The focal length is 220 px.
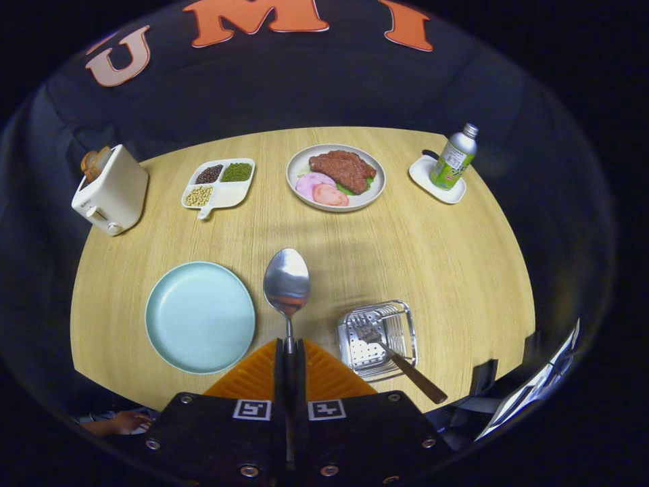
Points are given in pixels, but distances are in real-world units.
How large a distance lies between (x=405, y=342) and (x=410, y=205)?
0.296 metres

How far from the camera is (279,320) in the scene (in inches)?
12.35

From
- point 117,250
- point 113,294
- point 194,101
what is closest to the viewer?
point 113,294

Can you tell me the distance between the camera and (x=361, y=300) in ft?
1.085

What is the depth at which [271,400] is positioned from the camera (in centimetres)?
6.9

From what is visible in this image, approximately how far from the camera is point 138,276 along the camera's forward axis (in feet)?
1.092

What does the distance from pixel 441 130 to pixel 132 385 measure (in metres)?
1.197

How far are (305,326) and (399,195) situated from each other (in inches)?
13.49

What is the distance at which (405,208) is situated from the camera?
42.2 cm

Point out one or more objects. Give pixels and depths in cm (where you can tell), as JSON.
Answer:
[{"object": "counter", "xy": [447, 271], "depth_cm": 35.5}, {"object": "wire holder", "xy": [378, 337]}, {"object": "spoon", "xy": [286, 284]}, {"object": "blue plate", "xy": [199, 317], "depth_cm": 30.1}]

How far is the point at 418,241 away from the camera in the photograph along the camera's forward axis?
38.5 centimetres

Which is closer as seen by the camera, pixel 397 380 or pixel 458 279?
pixel 397 380

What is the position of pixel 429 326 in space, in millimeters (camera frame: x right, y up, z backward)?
(176, -149, -308)

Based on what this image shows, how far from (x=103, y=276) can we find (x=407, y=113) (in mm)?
1020

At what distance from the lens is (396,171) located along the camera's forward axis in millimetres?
479

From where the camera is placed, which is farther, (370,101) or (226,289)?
(370,101)

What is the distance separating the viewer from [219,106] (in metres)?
0.495

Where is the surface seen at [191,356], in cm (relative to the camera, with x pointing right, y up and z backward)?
(-20.6, -21.0, -26.4)
